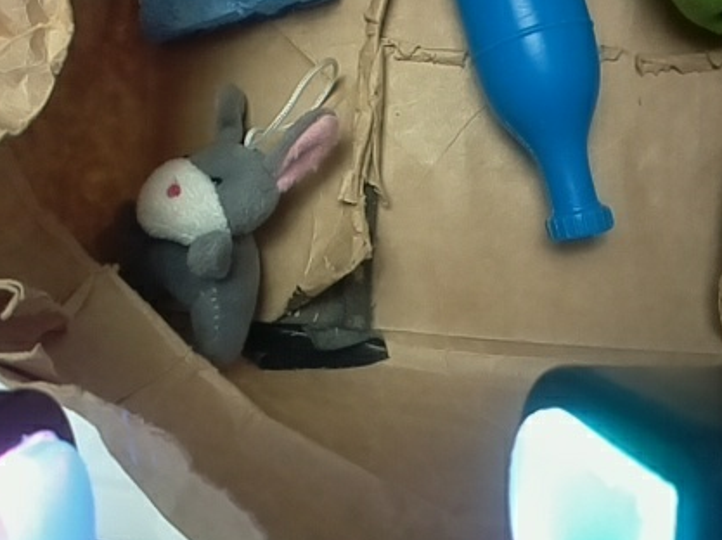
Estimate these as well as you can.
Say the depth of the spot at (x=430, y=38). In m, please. ~0.182 metres
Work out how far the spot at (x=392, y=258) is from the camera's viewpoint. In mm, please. ~191 millimetres
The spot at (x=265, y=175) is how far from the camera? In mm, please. ~162 millimetres
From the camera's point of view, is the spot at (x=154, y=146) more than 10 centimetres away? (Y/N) Y
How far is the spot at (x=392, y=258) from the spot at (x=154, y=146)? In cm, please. ~9.5 centimetres
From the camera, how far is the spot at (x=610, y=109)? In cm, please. ~17.7 centimetres
